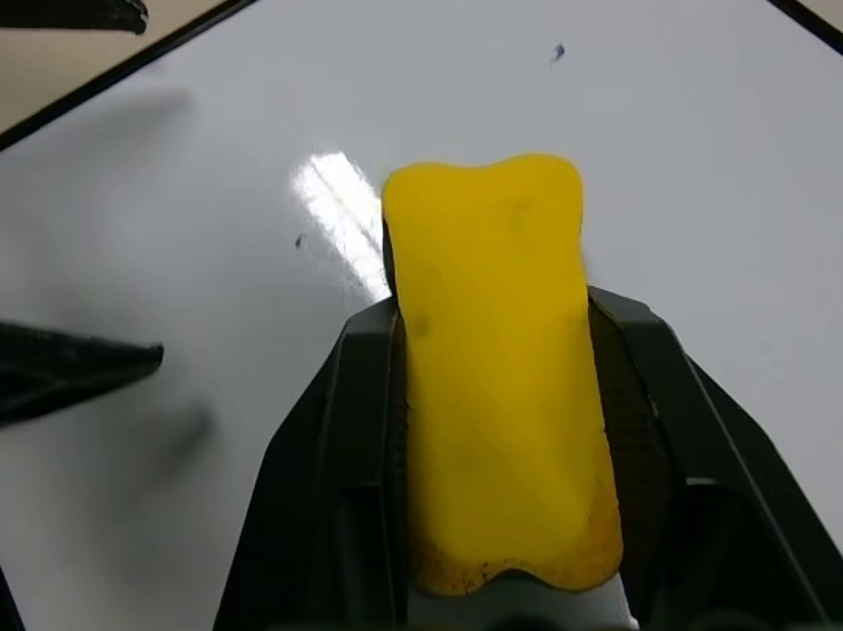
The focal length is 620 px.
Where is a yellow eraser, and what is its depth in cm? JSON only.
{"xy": [493, 353], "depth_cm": 8.6}
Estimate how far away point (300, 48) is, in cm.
14.7
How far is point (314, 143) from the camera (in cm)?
13.6
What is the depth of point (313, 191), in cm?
13.1
